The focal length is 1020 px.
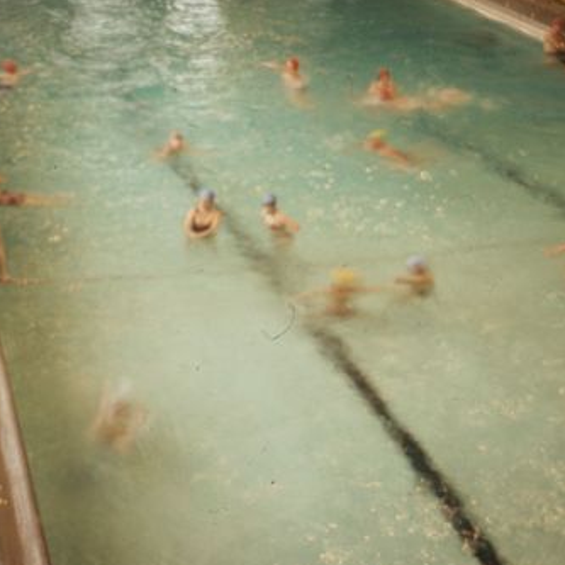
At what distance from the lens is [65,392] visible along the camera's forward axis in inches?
276

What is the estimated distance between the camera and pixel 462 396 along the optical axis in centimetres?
713

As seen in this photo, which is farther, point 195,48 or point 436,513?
point 195,48

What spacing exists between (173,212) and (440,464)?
399 cm

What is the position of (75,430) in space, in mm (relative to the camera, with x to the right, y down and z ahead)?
(-1338, 949, 6628)

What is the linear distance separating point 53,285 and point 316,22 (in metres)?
8.86

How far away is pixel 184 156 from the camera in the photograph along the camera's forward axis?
421 inches

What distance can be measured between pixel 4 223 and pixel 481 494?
198 inches

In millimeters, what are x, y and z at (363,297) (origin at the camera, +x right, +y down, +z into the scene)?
(633, 113, 8176)

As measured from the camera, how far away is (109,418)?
6773mm

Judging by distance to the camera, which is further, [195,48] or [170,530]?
[195,48]

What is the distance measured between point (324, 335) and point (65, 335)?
1.93 m

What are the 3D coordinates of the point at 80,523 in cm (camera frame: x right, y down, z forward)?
(-115, 137, 590)

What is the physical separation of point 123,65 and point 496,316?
728cm

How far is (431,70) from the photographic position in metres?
13.8

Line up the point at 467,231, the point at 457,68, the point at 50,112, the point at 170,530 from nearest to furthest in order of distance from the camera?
the point at 170,530, the point at 467,231, the point at 50,112, the point at 457,68

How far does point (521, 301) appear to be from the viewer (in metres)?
8.28

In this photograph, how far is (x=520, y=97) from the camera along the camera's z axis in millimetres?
12865

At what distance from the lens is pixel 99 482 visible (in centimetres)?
618

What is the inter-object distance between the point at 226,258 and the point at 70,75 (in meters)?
5.42

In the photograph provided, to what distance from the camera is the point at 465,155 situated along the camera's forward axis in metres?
11.1

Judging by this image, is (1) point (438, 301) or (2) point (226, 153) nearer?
(1) point (438, 301)

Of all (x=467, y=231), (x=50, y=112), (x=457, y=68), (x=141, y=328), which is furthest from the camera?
(x=457, y=68)
